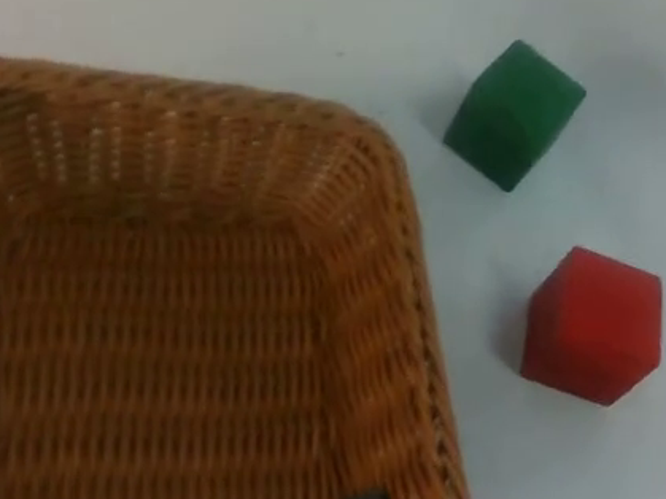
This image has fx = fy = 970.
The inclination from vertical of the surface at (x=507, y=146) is 0 deg.
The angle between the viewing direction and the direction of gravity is 37 deg.
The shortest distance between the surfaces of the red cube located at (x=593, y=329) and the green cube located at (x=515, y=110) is 3 inches.
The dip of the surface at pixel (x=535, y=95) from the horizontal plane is 2 deg.
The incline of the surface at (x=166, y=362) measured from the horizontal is 1 deg.
